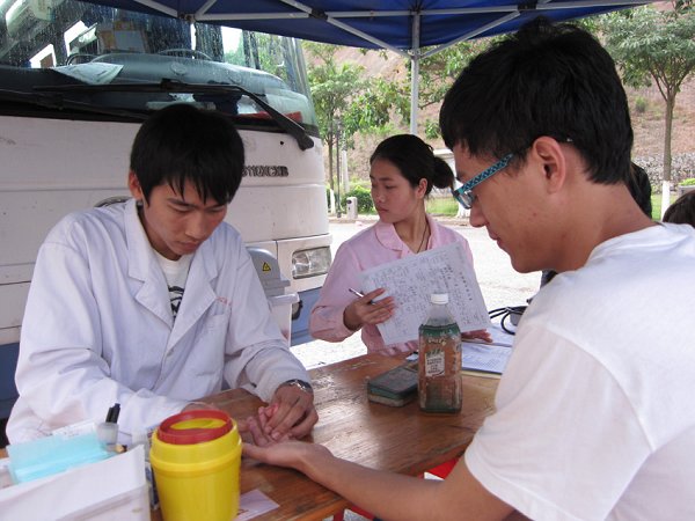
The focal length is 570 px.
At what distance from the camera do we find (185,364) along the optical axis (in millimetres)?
1647

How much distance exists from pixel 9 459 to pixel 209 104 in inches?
83.6

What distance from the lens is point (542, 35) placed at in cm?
101

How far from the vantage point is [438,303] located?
57.4 inches

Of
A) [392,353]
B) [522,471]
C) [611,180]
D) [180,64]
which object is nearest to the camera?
[522,471]

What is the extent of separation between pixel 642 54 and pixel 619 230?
661 inches

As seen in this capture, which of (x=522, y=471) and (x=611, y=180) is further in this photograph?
(x=611, y=180)

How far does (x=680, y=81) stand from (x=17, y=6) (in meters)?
16.9

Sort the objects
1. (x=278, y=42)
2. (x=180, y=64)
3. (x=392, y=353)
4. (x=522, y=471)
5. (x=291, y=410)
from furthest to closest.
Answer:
(x=278, y=42) → (x=180, y=64) → (x=392, y=353) → (x=291, y=410) → (x=522, y=471)

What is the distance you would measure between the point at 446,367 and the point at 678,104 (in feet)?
109

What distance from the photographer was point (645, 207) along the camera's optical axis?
2.09 metres

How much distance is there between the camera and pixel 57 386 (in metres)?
1.30

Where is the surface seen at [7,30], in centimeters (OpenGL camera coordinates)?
(-133, 90, -223)

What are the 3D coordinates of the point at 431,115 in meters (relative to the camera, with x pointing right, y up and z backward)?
(4.87, 8.42, -33.00)

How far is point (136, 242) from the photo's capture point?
158 centimetres

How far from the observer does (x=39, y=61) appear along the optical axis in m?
2.29

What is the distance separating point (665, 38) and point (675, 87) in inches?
52.2

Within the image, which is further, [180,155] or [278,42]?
[278,42]

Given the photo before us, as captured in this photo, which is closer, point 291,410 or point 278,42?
point 291,410

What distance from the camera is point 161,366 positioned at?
1588mm

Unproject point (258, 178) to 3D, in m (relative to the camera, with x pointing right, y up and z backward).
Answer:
(-0.43, 0.39, -2.74)

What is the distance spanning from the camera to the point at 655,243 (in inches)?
34.0

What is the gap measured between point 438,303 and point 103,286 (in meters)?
0.87
